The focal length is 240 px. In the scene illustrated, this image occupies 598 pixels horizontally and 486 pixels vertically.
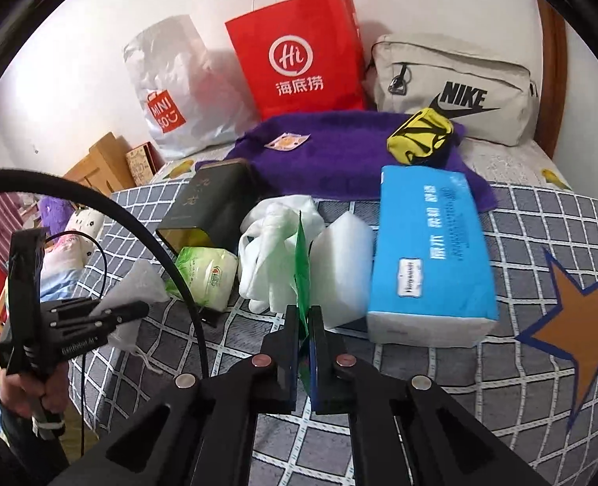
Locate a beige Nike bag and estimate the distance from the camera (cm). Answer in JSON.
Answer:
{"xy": [456, 89], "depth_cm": 28.5}

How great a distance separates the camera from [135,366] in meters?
0.191

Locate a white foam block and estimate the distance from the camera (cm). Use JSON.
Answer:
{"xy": [346, 267], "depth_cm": 16.1}

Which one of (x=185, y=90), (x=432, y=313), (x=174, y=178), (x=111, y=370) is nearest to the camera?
(x=432, y=313)

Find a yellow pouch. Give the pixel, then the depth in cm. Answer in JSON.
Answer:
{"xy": [419, 139], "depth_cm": 28.1}

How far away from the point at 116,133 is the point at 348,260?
1.096m

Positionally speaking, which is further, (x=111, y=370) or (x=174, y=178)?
(x=174, y=178)

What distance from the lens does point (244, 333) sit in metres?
0.197

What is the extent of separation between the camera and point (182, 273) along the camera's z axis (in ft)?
0.736

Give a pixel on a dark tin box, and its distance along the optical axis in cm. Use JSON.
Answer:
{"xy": [208, 207], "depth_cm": 23.5}

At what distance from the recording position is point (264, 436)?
0.139 metres

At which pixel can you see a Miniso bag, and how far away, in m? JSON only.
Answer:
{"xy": [173, 97], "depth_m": 0.375}

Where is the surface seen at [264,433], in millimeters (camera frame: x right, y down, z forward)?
(-27, 144, 141)

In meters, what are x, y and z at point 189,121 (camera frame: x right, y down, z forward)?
(-0.229, -0.254, 0.424)

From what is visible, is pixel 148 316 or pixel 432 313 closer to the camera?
pixel 432 313

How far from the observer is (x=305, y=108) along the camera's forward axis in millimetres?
431

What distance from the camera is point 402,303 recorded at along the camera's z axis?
129mm

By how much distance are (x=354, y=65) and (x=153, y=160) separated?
0.808m

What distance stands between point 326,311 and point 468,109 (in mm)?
410

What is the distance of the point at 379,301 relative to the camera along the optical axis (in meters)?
0.136

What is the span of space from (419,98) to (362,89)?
4.47 inches

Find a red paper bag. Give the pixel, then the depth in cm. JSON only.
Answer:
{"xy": [299, 58], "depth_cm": 35.0}

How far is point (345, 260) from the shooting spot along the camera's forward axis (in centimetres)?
16.4
